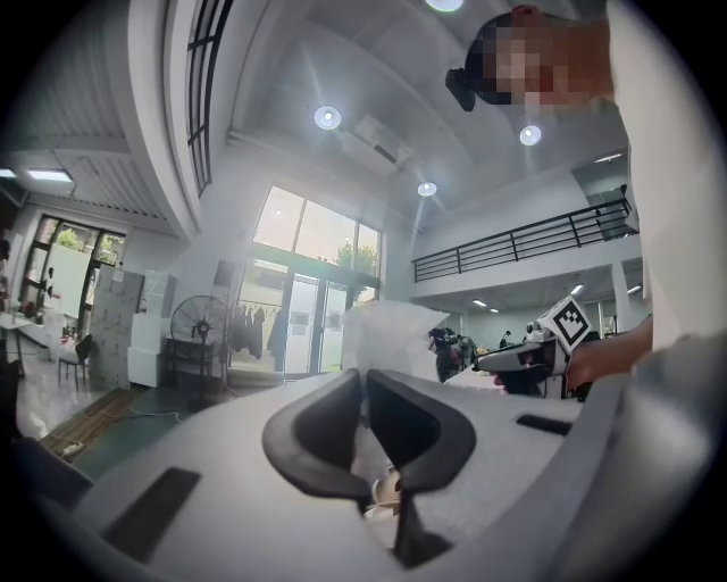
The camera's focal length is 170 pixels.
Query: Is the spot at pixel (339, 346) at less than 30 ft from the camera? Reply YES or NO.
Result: YES
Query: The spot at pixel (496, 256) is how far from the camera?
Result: It's about 11.6 ft away.
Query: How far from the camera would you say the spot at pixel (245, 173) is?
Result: Its depth is about 9.3 ft.
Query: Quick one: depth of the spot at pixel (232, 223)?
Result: Somewhere near 8.6 ft.
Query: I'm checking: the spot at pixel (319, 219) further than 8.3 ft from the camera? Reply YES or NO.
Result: YES
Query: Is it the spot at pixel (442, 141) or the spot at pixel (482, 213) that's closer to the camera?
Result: the spot at pixel (442, 141)
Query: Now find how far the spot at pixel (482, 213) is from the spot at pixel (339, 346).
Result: 17.4 ft or so.
